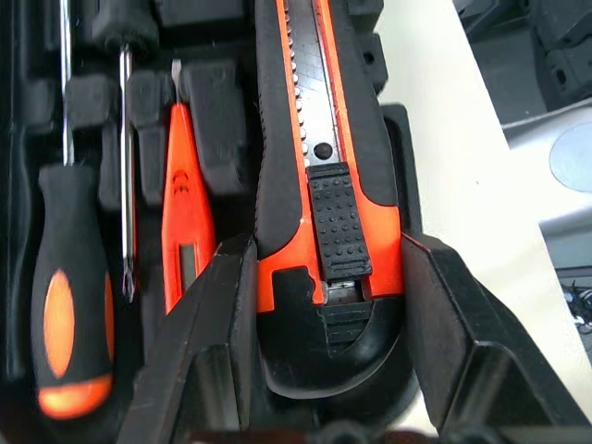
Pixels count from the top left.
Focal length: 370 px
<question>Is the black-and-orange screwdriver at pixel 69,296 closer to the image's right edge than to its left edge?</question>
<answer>no</answer>
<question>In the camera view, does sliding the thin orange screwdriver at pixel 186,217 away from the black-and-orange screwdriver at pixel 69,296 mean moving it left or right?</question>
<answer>right</answer>
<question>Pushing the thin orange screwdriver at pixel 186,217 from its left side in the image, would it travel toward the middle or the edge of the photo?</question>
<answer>the middle</answer>
